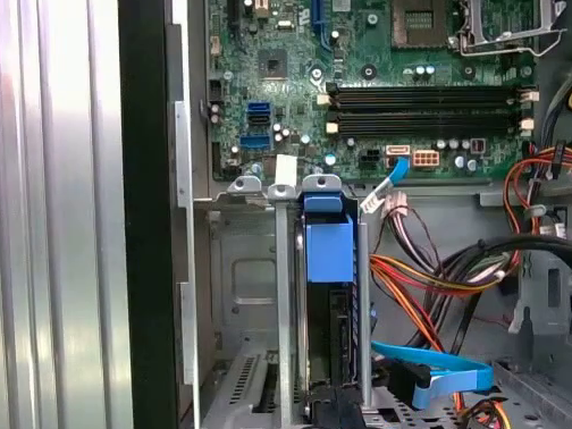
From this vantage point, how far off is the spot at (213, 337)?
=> 13.6 inches
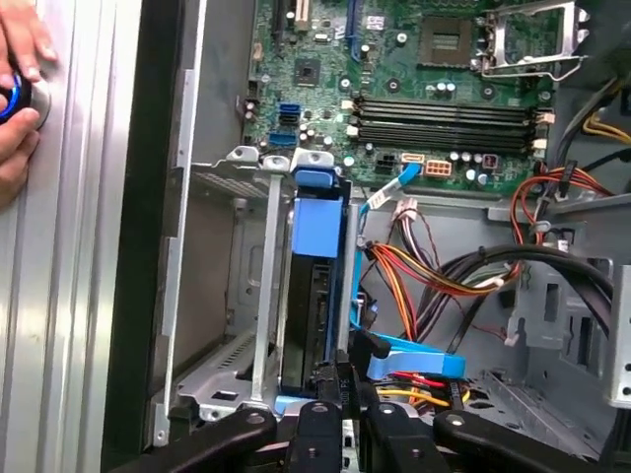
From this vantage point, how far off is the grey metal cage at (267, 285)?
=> 7.2 inches
